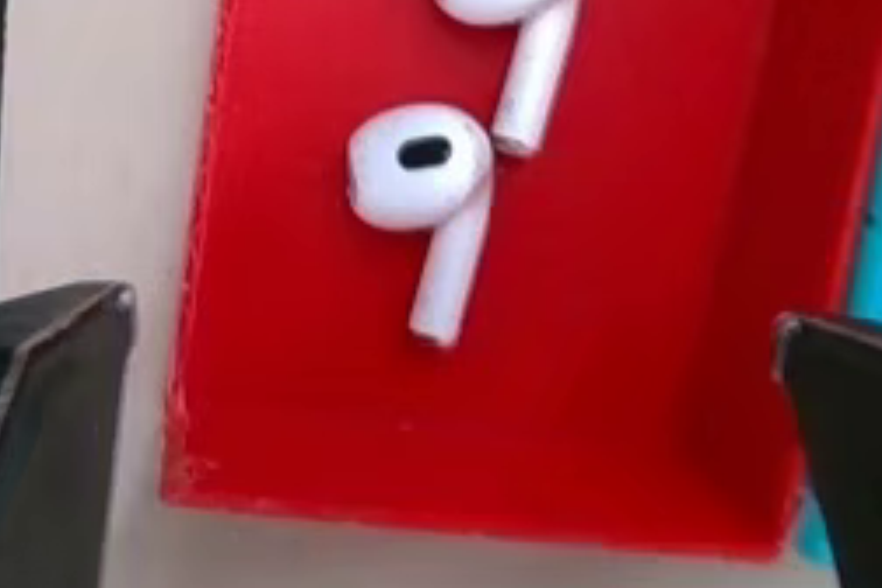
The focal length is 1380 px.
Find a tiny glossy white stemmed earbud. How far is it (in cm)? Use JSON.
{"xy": [421, 159], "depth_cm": 16.5}
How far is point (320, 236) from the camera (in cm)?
17.3
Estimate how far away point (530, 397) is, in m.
0.180
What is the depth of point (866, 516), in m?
0.091
